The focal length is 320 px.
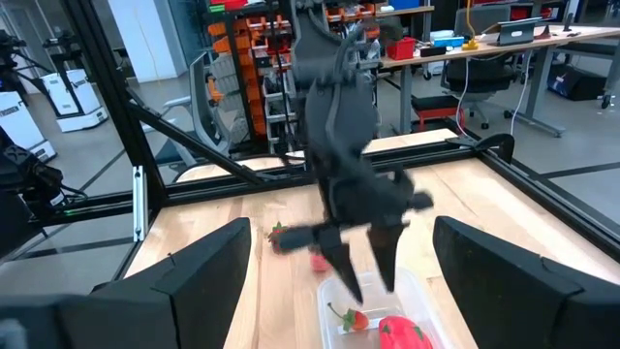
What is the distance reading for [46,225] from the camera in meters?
0.676

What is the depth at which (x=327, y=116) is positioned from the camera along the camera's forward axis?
0.840 ft

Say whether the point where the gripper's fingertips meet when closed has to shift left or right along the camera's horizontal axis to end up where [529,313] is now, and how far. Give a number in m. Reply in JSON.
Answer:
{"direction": "right", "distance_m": 0.035}

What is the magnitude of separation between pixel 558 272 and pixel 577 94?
4.125 m

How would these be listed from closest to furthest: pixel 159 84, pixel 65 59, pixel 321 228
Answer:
pixel 321 228 → pixel 65 59 → pixel 159 84

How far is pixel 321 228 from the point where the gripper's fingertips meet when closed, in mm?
210

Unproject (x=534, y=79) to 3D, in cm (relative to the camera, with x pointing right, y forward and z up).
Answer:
(193.3, 268.9, 84.1)

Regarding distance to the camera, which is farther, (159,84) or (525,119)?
(159,84)

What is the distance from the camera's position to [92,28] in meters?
0.517

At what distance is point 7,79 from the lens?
335.4 centimetres

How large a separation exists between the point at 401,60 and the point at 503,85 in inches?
44.19

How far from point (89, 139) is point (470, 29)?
435.1 cm

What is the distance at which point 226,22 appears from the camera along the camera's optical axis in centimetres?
231.8

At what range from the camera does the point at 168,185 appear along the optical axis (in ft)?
2.380

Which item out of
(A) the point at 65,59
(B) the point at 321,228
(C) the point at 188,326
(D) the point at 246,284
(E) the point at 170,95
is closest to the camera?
(C) the point at 188,326

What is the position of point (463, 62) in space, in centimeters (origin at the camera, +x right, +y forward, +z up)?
(126.4, 258.3, 94.2)

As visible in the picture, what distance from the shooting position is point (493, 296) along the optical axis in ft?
0.247

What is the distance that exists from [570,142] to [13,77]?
17.901 feet

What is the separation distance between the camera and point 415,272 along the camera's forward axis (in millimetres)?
444

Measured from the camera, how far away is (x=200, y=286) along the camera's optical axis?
0.069 metres

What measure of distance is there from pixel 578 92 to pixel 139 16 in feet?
19.167

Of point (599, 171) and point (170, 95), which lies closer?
point (599, 171)

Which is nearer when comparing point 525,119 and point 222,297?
point 222,297

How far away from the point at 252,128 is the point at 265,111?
22.6 cm

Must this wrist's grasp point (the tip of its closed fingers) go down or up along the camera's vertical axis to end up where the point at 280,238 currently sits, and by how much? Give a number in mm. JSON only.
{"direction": "down", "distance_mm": 42}

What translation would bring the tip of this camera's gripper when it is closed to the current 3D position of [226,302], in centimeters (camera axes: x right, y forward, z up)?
(-3.3, -2.5, -1.6)

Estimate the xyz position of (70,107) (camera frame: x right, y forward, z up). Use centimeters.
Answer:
(-306.5, 394.1, 87.6)
